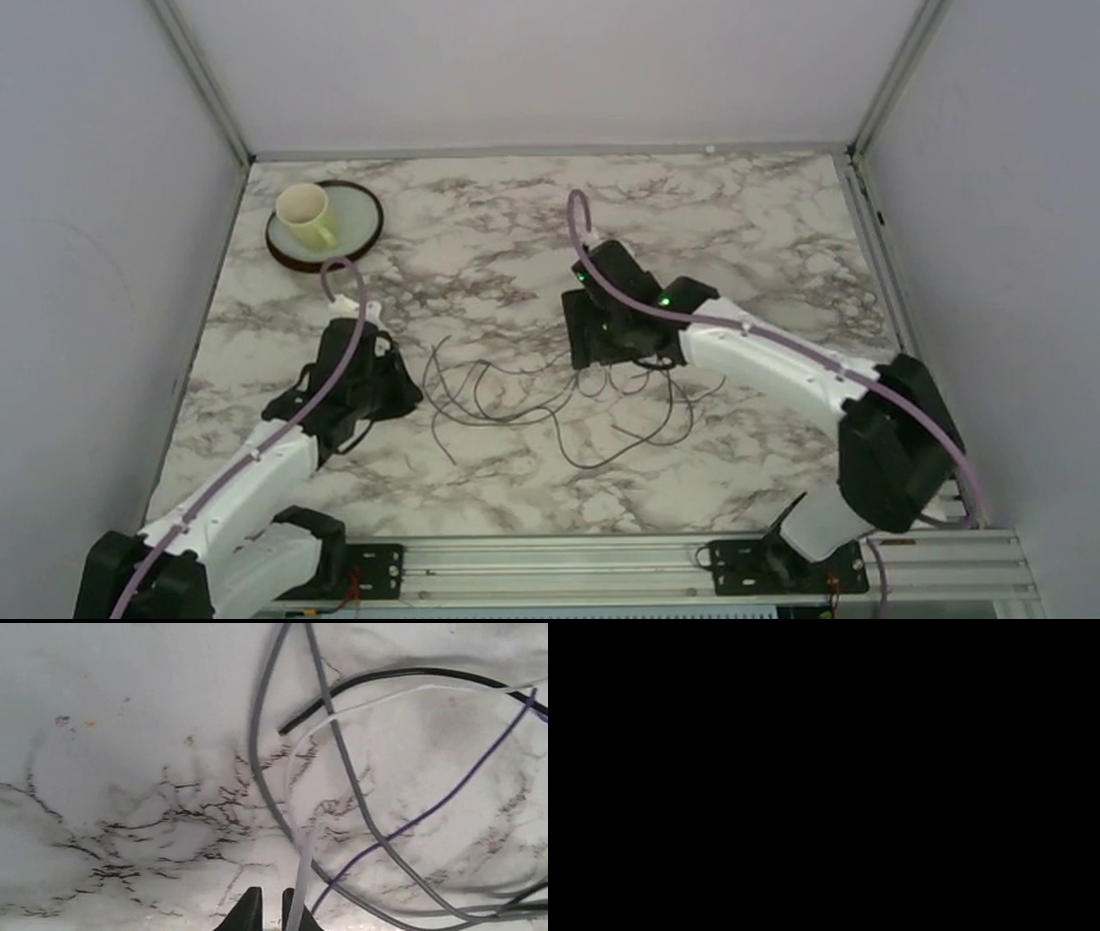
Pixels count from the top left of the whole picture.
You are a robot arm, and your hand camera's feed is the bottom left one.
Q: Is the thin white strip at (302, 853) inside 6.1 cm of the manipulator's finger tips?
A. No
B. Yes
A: B. Yes
